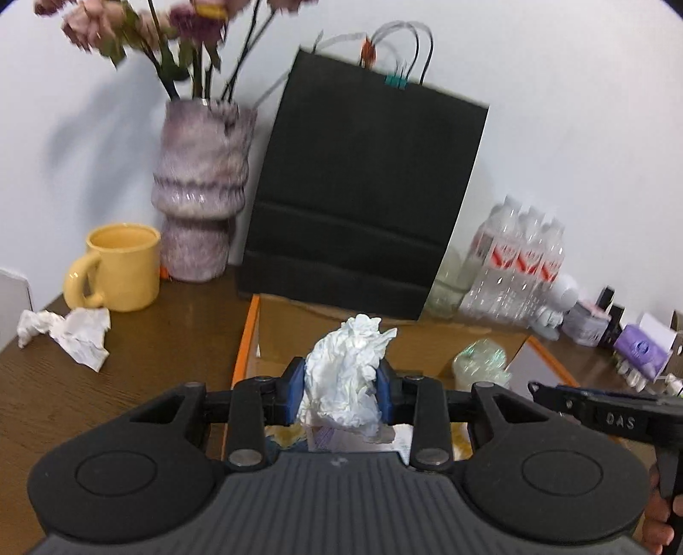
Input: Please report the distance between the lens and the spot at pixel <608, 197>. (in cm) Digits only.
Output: 51.3
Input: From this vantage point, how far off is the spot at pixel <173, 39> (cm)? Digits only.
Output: 25.9
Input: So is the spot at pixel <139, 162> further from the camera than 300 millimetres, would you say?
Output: Yes.
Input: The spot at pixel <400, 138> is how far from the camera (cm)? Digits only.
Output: 35.4
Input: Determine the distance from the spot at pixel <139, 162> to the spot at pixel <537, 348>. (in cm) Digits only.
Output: 64.5
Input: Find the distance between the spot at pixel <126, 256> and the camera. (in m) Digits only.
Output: 0.282
